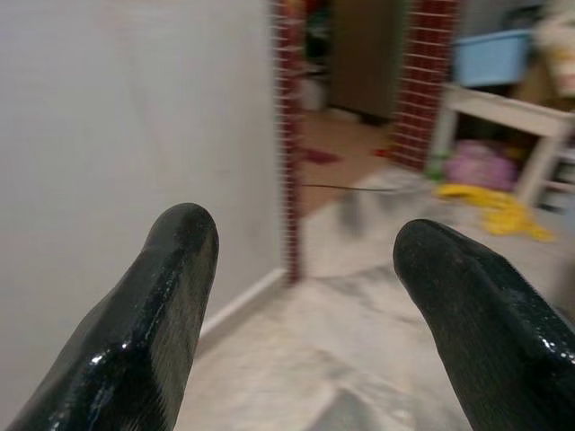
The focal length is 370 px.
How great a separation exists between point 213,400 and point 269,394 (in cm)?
13.4

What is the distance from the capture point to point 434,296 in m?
0.085

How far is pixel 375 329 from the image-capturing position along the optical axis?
0.991m

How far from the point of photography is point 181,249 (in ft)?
0.250

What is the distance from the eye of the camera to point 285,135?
85.9cm

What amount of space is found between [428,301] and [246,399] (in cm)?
88.3

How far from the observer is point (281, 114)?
2.741 feet

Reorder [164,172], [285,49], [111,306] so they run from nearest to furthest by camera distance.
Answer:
[111,306]
[164,172]
[285,49]

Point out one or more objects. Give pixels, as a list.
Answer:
- blue plastic tub (492, 57)

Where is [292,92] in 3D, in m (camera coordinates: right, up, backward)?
(0.001, 0.279, -0.822)

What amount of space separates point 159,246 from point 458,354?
6.6 cm

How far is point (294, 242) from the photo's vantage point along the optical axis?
1.028 meters

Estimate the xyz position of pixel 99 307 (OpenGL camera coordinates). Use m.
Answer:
(-0.033, -0.016, -0.061)

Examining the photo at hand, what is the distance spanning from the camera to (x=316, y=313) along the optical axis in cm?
103.6

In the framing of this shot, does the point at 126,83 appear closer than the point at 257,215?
Yes

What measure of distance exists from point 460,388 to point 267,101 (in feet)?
2.670

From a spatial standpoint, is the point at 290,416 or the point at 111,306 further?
the point at 290,416

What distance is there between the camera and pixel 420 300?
92 mm
